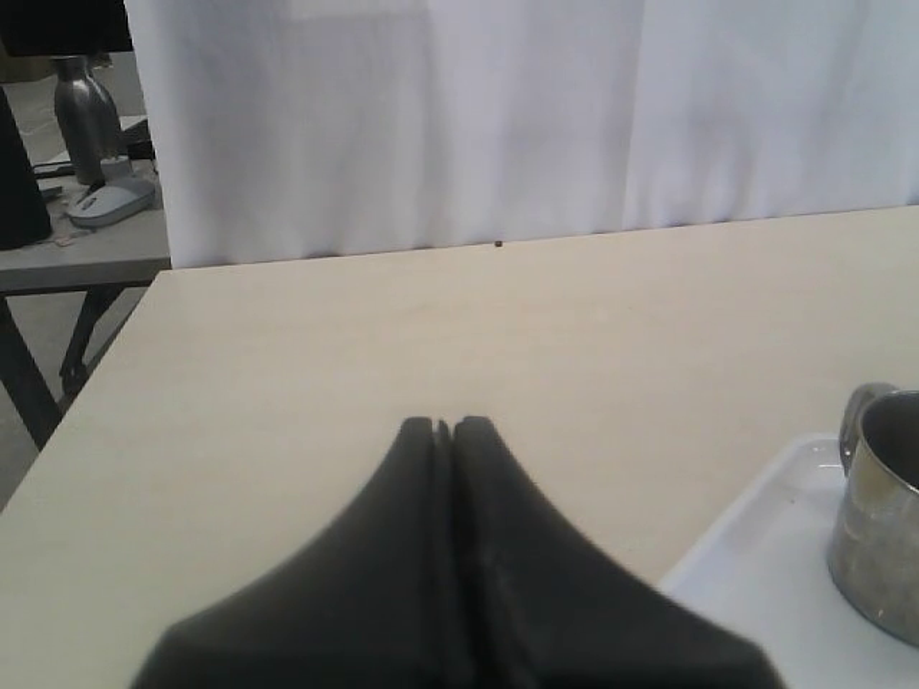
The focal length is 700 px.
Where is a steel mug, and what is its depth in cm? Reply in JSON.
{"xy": [879, 518], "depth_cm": 30.6}
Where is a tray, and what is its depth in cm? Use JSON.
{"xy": [748, 573], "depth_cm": 36.5}
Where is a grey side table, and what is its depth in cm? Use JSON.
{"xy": [85, 251], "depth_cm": 91.5}
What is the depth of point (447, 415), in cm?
49.6
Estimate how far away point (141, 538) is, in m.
0.415
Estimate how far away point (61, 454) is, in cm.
48.9
